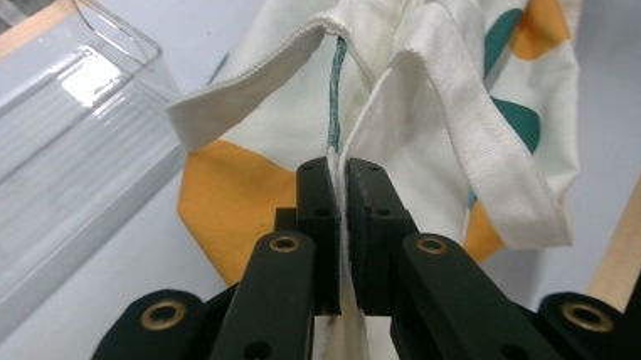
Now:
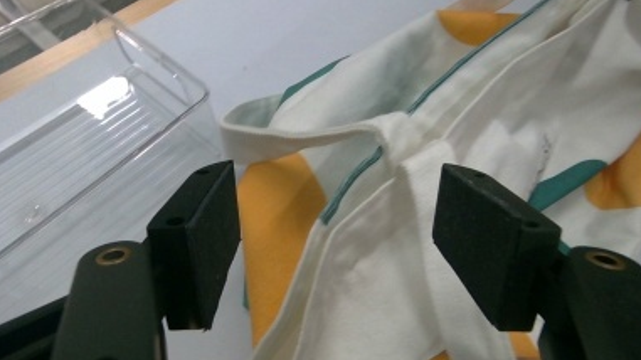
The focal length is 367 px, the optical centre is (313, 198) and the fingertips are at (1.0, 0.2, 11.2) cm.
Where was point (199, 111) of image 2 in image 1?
[153, 69]
